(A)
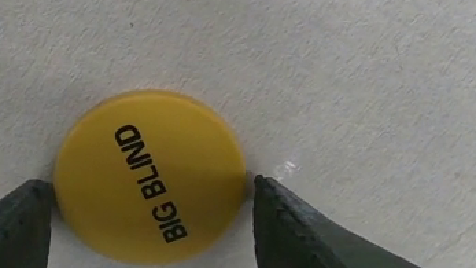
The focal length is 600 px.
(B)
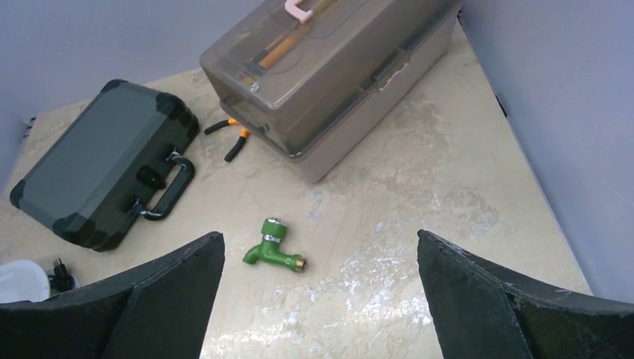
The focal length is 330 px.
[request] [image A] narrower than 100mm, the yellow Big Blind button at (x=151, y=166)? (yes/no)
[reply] yes
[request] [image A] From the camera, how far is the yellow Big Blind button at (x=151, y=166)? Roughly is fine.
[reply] 145mm or so.
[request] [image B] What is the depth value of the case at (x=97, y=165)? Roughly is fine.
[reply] 586mm, roughly.
